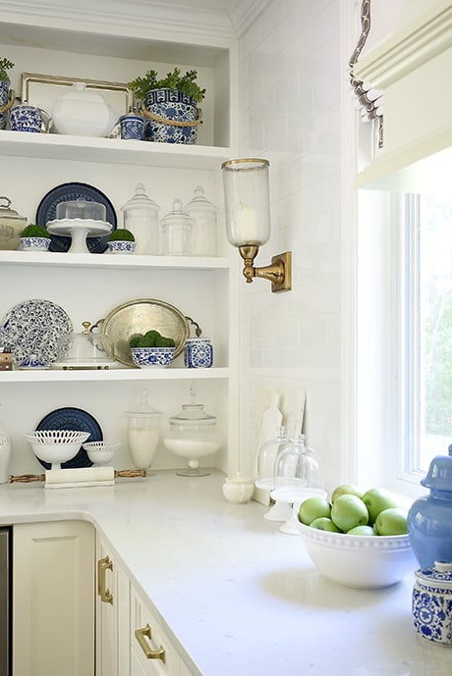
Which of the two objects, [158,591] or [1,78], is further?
[1,78]

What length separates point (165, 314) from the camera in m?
3.04

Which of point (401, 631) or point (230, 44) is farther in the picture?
point (230, 44)

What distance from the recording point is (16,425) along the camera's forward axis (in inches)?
113

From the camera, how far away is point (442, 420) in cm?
187

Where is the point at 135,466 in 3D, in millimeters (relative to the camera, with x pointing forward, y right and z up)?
(2896, -362, -512)

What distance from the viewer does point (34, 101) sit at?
2.86 meters

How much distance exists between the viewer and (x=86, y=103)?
2.75m

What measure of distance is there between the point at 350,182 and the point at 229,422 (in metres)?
1.19

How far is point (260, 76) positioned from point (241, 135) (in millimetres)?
273

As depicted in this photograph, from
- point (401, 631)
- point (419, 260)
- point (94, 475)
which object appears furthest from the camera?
point (94, 475)

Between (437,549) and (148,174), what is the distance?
214 cm

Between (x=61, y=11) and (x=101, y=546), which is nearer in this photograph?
(x=101, y=546)

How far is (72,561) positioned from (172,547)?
585 mm

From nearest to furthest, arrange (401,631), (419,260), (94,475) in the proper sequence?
(401,631) < (419,260) < (94,475)

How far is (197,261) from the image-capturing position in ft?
9.37

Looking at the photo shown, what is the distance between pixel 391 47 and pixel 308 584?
3.54ft

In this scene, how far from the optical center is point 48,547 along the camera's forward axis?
2.28 meters

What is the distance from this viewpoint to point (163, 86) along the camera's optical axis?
2.86 metres

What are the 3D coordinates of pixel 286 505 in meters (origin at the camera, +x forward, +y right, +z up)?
(2.17, 0.18, -0.50)

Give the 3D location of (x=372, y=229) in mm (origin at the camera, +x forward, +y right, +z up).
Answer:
(2032, 399, 296)

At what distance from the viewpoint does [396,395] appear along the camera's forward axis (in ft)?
6.68

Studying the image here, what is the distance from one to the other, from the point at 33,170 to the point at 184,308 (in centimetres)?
82
